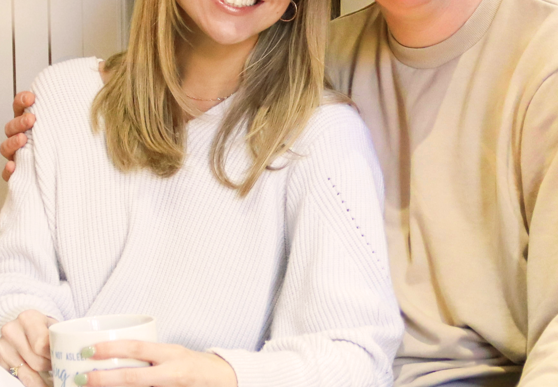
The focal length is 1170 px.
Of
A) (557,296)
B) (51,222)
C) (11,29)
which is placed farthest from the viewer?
(11,29)

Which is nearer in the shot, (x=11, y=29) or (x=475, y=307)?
(x=475, y=307)

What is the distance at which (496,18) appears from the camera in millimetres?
1237

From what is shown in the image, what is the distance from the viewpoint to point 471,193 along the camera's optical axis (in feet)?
4.02

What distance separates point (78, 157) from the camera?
1.31m

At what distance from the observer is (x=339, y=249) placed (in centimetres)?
116

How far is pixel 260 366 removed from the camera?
110 centimetres

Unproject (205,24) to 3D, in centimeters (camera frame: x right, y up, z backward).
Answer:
(-8, 18, -127)

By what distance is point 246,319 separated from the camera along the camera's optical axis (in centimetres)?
123

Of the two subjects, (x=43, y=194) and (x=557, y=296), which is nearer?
(x=557, y=296)

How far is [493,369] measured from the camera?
1.21 meters

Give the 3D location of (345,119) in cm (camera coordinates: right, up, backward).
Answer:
(7, 8, -126)

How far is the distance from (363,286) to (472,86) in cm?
25

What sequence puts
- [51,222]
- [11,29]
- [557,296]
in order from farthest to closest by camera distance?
[11,29]
[51,222]
[557,296]

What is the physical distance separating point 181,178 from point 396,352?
0.98 feet

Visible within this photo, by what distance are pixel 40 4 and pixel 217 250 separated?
0.64 meters

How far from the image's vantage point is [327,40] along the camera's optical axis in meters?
1.35

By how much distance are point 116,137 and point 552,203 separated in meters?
0.48

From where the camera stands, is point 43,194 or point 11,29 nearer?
point 43,194

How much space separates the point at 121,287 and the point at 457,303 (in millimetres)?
358

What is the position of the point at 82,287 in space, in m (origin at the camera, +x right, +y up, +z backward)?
(-0.21, -0.10, -1.28)

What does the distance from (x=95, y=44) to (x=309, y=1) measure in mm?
505

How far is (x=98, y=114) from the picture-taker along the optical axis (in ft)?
4.34
